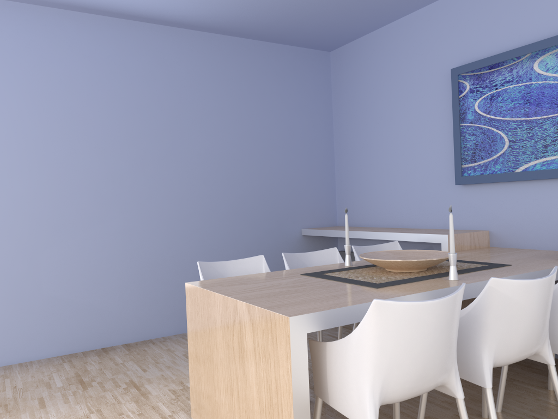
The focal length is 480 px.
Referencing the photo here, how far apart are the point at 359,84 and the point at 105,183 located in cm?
257

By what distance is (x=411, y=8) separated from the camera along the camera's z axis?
160 inches

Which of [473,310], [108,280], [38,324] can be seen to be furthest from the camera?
[108,280]

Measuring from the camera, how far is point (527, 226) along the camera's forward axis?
11.0 feet

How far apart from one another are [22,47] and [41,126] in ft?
1.97

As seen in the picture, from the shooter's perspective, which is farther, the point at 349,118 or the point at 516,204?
the point at 349,118

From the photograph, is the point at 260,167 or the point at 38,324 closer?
the point at 38,324

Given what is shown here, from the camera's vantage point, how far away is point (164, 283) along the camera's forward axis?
13.7 feet

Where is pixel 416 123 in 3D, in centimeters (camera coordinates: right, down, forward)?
(118, -75, 417)

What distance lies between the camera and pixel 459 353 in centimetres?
196

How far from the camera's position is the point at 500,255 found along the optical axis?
306 centimetres

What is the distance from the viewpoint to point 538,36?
3.23 m

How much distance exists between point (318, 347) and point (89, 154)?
9.33 feet

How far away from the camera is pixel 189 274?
14.1 ft

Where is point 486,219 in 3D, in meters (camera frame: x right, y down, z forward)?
(1.56, 0.08, 3.62)

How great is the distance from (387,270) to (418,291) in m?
0.59

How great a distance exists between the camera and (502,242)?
3.52 metres

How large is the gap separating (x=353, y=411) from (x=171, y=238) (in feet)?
9.50

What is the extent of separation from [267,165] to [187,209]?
924 mm

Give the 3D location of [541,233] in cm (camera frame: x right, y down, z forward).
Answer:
(177, 16, 327)

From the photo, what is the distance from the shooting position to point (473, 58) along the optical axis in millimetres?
3656

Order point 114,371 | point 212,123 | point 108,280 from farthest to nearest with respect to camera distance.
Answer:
point 212,123 → point 108,280 → point 114,371

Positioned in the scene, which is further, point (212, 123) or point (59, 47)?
point (212, 123)
